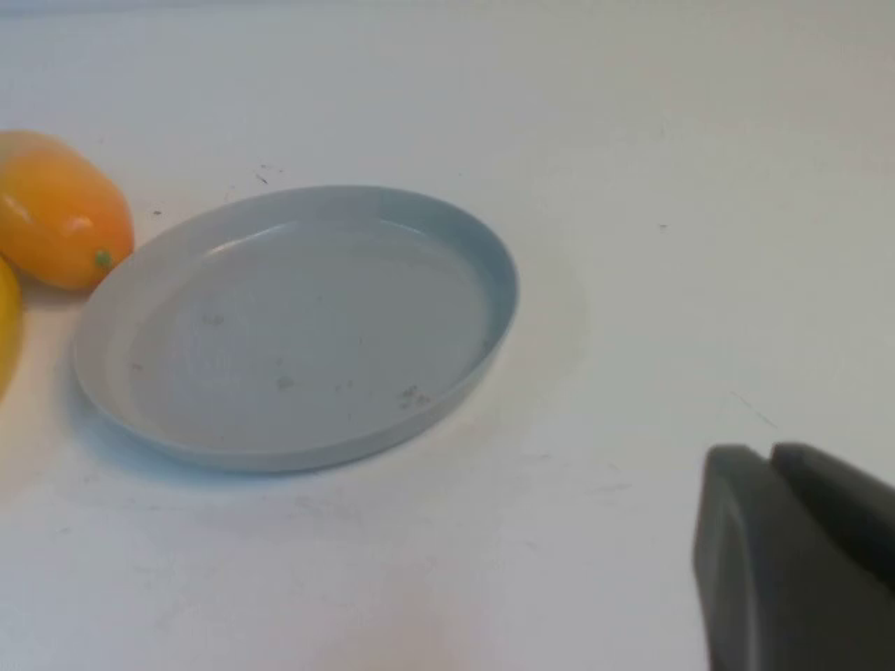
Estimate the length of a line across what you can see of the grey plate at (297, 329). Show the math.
True size ≈ 19.2 cm
Opposite edges: (74, 349), (514, 309)
Apparent size = √((514 - 74)² + (349 - 309)²) = 442 px
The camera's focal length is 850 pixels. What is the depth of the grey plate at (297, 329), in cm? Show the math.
Depth = focal length × true size / apparent size = 850 × 19.2 / 442 = 36.9 cm
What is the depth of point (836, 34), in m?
0.587
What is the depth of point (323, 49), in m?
0.647
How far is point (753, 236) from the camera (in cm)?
41.7
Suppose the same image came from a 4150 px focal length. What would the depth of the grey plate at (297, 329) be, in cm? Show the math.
Depth = focal length × true size / apparent size = 4150 × 19.2 / 442 = 180.3 cm
